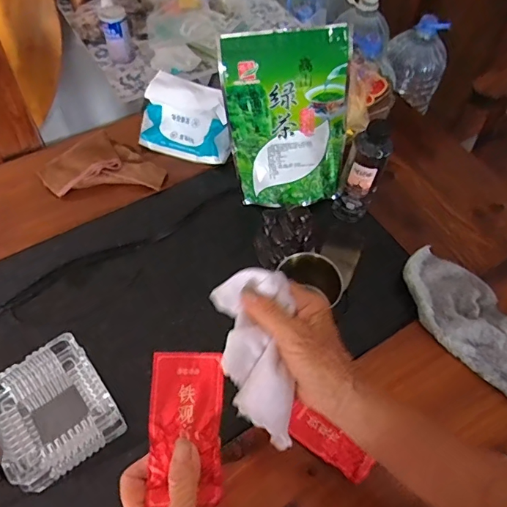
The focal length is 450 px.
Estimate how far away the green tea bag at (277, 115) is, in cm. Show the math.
Edges: (285, 30), (285, 206)
Physical size ≈ 25.4 cm
Apparent size = 206 - 30 = 176 px
Distance from the camera = focal length * physical size / apparent size = 450 * 25.4 / 176 = 64.9 cm
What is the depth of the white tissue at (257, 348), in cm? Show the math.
Edges: (247, 268), (279, 450)
Physical size ≈ 15.0 cm
Apparent size = sqrt((279 - 247)^2 + (450 - 268)^2) = 185 px
Distance from the camera = focal length * physical size / apparent size = 450 * 15.0 / 185 = 36.5 cm
